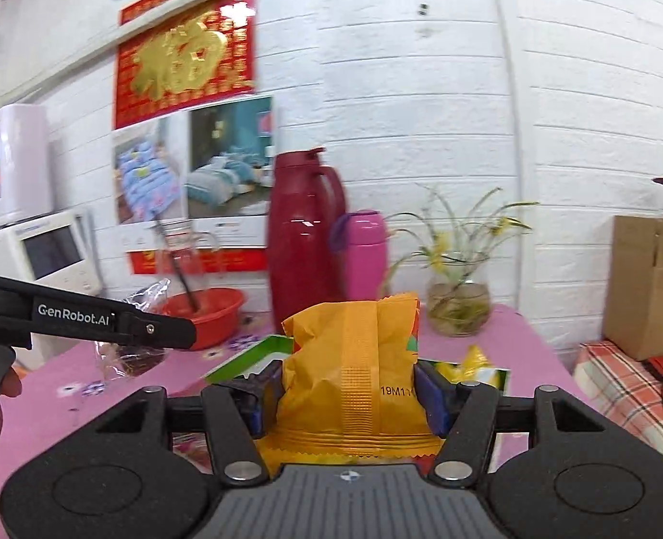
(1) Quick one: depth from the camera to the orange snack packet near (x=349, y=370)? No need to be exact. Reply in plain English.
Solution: About 5 inches.
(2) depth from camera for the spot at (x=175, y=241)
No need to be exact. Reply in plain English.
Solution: I'd estimate 22 inches.
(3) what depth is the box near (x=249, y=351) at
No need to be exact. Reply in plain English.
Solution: Maybe 16 inches.
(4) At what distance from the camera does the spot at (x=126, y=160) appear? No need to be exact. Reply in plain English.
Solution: Maybe 27 inches.
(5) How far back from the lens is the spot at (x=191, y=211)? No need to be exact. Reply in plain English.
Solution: The spot at (x=191, y=211) sits about 26 inches away.
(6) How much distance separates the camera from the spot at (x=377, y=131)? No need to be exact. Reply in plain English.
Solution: The spot at (x=377, y=131) sits about 23 inches away.
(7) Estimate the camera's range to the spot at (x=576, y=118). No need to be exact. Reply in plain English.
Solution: The depth is 20 inches.
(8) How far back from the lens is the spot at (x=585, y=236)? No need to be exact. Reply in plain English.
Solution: Somewhere near 22 inches.
